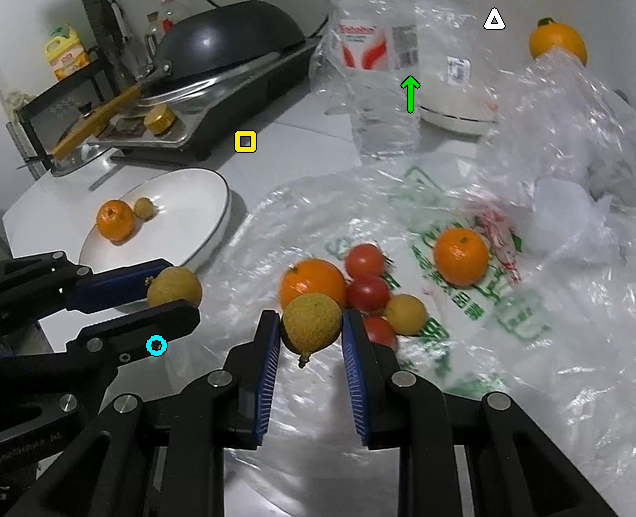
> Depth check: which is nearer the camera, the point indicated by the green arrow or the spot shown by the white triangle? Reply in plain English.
The point indicated by the green arrow is in front.
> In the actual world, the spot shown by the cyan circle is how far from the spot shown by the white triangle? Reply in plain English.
Best guess: 63 cm.
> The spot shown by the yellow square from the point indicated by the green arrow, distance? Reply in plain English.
I get 26 cm.
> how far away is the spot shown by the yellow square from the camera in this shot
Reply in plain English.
Somewhere near 42 cm.
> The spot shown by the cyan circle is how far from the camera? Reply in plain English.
The camera is 12 cm from the spot shown by the cyan circle.
